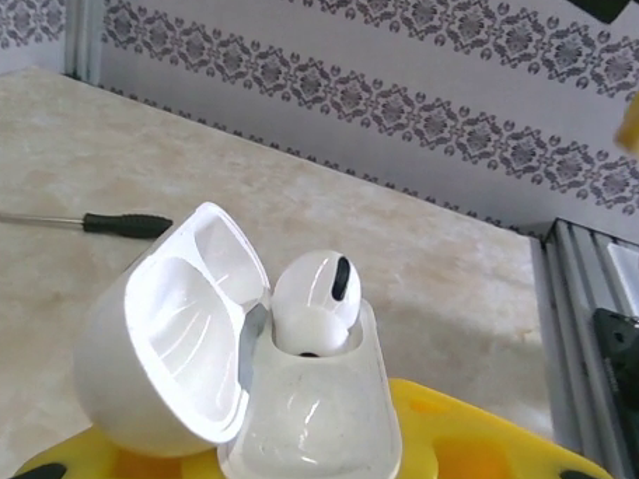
Query: Guess how far the black handle at pixel (90,224) is from the lens.
Result: Around 457 millimeters.
Query: Guess how far the white charging case at pixel (313,434) is from the lens.
Result: Around 67 millimeters.
Query: Guess how far the point at (188,147) is from the lens.
Result: Around 653 millimeters.
Query: Guess how far the point at (80,98) is from the lens.
Result: Around 701 millimeters.
